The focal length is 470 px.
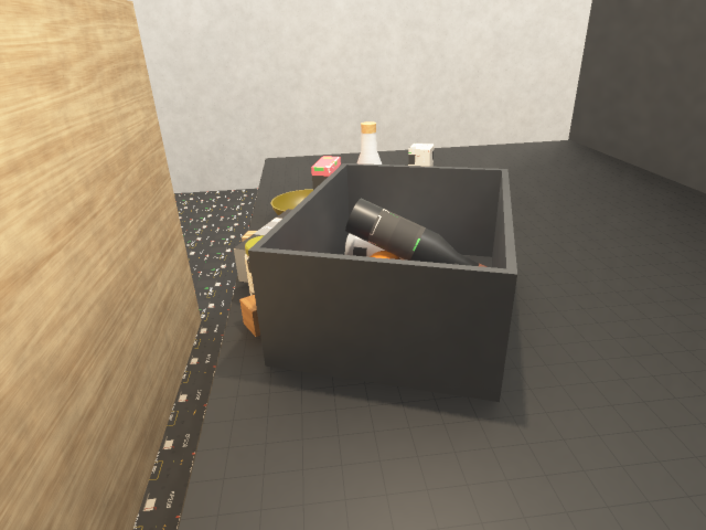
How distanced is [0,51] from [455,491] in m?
0.937

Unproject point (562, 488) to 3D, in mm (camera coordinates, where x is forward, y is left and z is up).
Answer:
(444, -199, -213)

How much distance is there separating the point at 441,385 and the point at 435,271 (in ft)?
0.507

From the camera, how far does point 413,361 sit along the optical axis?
0.555 meters

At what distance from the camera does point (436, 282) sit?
500 millimetres

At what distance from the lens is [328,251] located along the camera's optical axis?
2.667 feet

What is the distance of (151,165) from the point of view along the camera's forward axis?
1.468 meters

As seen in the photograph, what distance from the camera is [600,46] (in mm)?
1528

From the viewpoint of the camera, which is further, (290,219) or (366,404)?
(290,219)

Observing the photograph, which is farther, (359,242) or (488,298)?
(359,242)

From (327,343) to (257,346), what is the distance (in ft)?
0.444

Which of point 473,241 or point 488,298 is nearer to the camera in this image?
point 488,298

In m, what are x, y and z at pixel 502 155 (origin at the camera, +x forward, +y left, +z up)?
(1.580, -0.506, 0.372)

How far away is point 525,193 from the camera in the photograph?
121.4cm

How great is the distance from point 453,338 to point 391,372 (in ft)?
0.311

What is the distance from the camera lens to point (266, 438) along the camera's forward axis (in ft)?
1.677

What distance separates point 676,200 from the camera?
1132 mm

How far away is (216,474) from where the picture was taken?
1.549 feet

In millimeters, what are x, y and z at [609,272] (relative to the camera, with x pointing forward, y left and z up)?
(822, -452, -13)

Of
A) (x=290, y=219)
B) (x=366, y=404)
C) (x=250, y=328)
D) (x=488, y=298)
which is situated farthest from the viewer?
(x=250, y=328)

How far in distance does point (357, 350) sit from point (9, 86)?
73.8cm

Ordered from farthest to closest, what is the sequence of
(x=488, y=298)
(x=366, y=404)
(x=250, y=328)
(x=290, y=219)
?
(x=250, y=328), (x=290, y=219), (x=366, y=404), (x=488, y=298)

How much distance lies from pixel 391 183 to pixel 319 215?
0.189m
